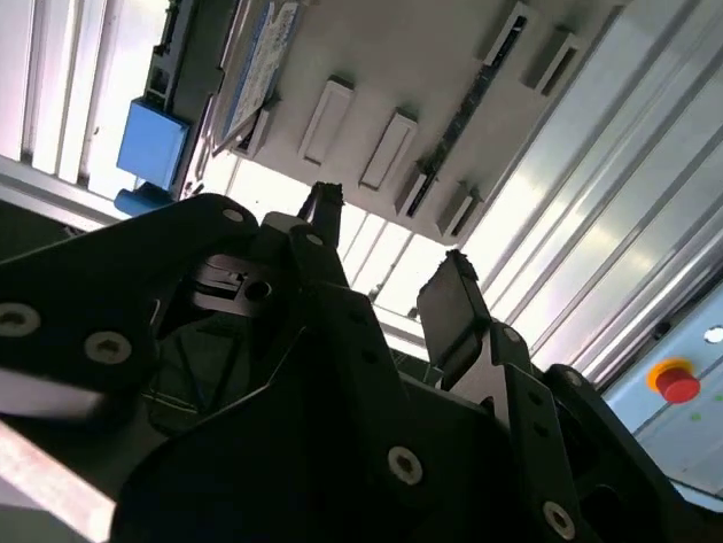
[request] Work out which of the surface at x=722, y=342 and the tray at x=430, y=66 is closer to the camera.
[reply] The tray at x=430, y=66 is the nearer one.
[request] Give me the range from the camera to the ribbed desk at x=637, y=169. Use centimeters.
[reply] It's 33 cm away.
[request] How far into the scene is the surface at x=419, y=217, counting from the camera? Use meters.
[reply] It's roughly 0.34 m from the lens.
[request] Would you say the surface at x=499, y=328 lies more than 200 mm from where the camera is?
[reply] Nope.
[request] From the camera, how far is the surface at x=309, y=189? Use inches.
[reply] Close to 13 in.
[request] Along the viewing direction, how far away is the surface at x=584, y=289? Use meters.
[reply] Close to 0.38 m.
